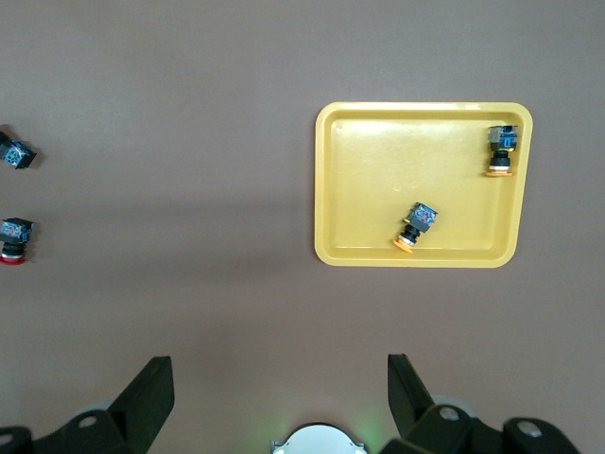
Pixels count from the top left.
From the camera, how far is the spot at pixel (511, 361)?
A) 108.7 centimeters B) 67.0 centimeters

B

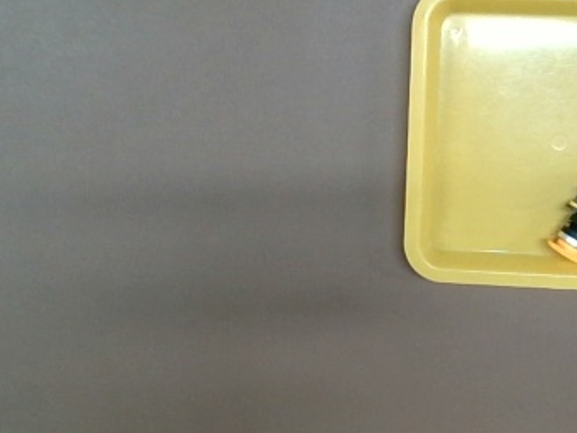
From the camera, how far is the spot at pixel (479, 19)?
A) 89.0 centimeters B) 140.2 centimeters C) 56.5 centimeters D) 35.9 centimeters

C

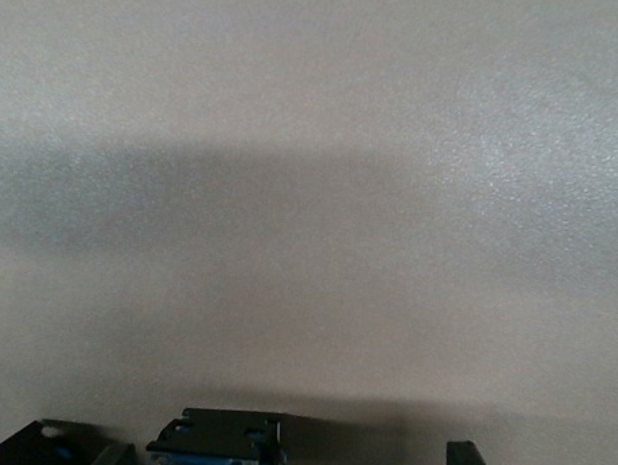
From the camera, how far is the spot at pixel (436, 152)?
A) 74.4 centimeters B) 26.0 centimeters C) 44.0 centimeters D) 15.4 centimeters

D

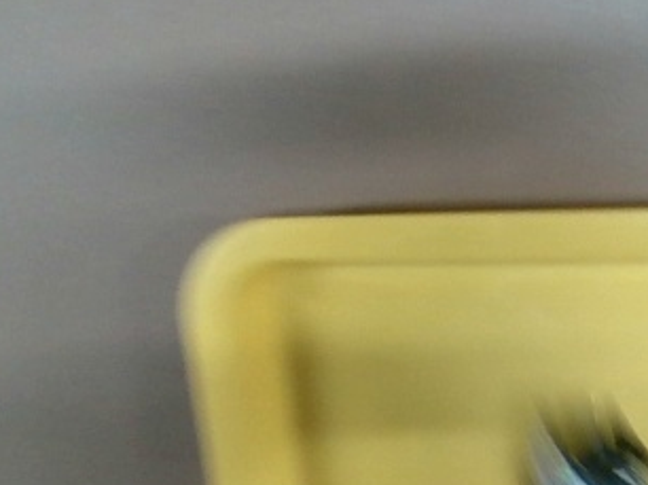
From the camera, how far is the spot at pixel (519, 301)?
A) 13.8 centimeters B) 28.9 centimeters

B

